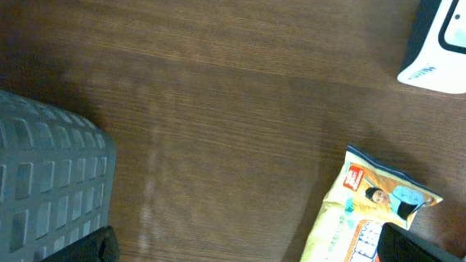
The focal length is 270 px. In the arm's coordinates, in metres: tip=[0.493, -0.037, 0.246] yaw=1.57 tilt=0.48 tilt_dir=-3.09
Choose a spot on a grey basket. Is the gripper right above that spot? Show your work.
Grey basket: at (51, 154)
Going straight down, the gripper lands at: (255, 175)
Offset right in the image ≈ -0.161 m
Offset up in the image ≈ 0.029 m
Image right, in the arm's axes = (cos(yaw), sin(yaw)) = (cos(1.57), sin(1.57)) = (0.001, 1.000)
Image up, in the arm's axes = (-sin(yaw), cos(yaw)) = (-1.000, 0.001)
Move = offset right × image right + offset up × image up = -0.161 × (0.001, 1.000) + 0.029 × (-1.000, 0.001) = (-0.029, -0.161) m
Goal = tip + move = (0.493, -0.037) + (-0.029, -0.161) = (0.464, -0.198) m
Distance to move = √((-0.029)² + (-0.161)²) = 0.164 m
Lined up (within 0.02 m)? 0.164 ≥ 0.02, so no
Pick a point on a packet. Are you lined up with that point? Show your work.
Packet: at (375, 196)
Going straight down, the gripper lands at: (255, 175)
Offset right in the image ≈ 0.136 m
Offset up in the image ≈ -0.019 m
Image right, in the arm's axes = (cos(yaw), sin(yaw)) = (cos(1.57), sin(1.57)) = (0.001, 1.000)
Image up, in the arm's axes = (-sin(yaw), cos(yaw)) = (-1.000, 0.001)
Move = offset right × image right + offset up × image up = 0.136 × (0.001, 1.000) + (-0.019) × (-1.000, 0.001) = (0.019, 0.136) m
Goal = tip + move = (0.493, -0.037) + (0.019, 0.136) = (0.512, 0.099) m
Distance to move = √(0.019² + 0.136²) = 0.137 m
Lined up (within 0.02 m)? 0.137 ≥ 0.02, so no
